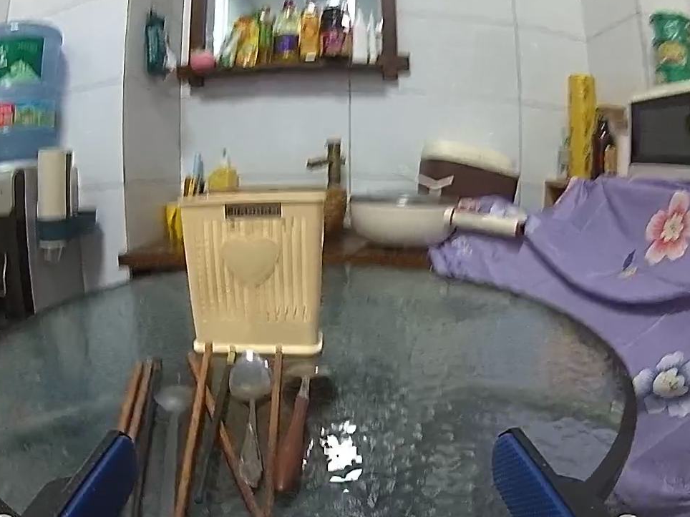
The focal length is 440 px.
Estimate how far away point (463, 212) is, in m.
0.999
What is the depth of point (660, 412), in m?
0.526
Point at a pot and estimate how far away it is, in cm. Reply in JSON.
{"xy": [413, 217], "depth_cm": 99.6}
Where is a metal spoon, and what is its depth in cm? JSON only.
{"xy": [250, 382], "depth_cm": 35.2}
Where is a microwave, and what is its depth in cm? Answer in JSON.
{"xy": [668, 121], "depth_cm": 74.3}
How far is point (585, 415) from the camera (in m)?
0.307
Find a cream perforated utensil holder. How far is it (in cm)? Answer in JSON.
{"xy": [254, 247], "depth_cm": 41.1}
